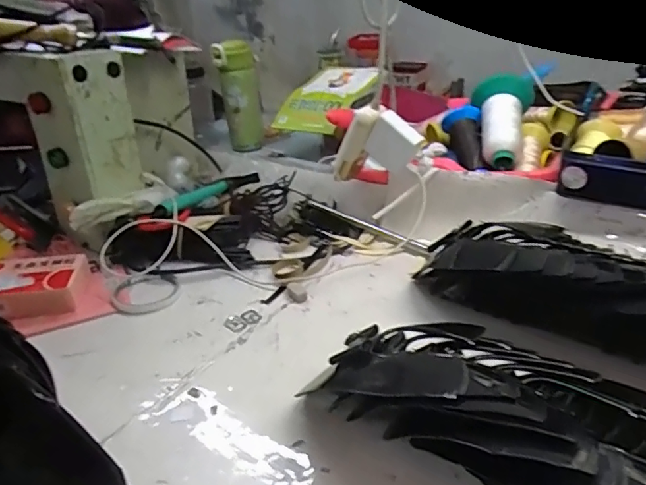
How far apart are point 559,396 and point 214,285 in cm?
44.5

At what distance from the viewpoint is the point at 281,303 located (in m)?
0.644

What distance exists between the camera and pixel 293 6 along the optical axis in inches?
76.53

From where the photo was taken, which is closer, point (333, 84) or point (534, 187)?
point (534, 187)

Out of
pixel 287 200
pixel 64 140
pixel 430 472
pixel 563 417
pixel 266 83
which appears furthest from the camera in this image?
pixel 266 83

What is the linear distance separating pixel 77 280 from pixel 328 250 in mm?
336

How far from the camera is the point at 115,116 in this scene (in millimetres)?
737

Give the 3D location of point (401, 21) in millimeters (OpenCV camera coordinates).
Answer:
(295, -829, 1934)

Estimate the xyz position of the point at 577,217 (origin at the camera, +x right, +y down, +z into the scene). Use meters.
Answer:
(0.323, -0.032, 0.656)

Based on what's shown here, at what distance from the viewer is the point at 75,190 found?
2.394 ft

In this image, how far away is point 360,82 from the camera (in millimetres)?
965

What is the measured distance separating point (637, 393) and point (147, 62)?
74.7cm

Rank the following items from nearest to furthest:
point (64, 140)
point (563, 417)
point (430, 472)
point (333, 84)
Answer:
point (563, 417) → point (430, 472) → point (64, 140) → point (333, 84)

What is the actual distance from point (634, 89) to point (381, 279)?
0.582m

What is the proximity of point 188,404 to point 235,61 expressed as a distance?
0.656 m

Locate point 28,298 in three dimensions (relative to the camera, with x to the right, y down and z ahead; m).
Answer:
(-0.362, 0.069, 0.634)

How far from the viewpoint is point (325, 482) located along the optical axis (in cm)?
42.5

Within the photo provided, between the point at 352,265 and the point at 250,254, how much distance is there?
147 millimetres

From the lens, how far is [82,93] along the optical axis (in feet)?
2.246

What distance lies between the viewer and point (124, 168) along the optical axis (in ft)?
2.519

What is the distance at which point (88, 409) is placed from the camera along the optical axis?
1.729 ft

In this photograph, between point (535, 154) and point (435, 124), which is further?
point (435, 124)

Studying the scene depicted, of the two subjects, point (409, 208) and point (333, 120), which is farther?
point (333, 120)
